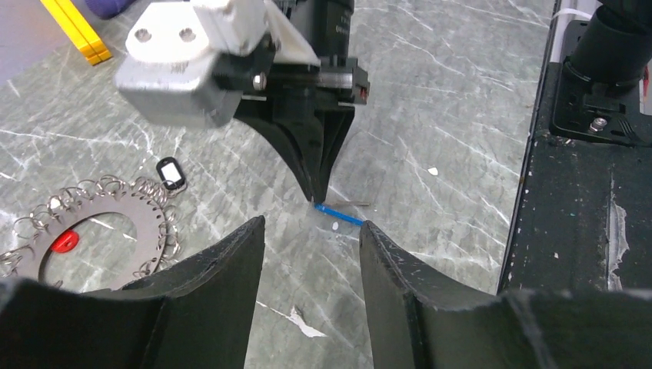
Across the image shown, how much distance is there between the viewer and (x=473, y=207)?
0.284 metres

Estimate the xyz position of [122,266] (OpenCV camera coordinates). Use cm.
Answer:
(-17.9, 7.0, 29.1)

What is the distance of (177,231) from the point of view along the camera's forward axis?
1.002 ft

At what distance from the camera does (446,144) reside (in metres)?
0.329

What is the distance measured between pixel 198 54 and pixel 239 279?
7.8cm

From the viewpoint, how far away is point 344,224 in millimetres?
290

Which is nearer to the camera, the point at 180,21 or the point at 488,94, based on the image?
the point at 180,21

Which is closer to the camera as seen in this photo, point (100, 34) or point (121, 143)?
point (121, 143)

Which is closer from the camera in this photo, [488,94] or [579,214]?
[579,214]

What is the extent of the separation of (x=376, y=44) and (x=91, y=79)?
410mm

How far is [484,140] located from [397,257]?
10.73 inches

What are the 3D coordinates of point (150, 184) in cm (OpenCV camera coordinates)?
(-17.8, -0.2, 33.7)

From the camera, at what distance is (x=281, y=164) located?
0.338 metres

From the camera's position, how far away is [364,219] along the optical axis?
29.0 centimetres

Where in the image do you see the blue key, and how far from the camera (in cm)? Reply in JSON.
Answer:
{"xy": [337, 214], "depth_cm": 29.3}

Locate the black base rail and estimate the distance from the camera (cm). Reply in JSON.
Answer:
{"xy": [583, 192], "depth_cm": 27.7}

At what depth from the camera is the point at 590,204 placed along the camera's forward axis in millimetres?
271

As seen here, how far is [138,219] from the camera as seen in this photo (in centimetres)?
31.3

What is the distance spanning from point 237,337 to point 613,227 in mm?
293
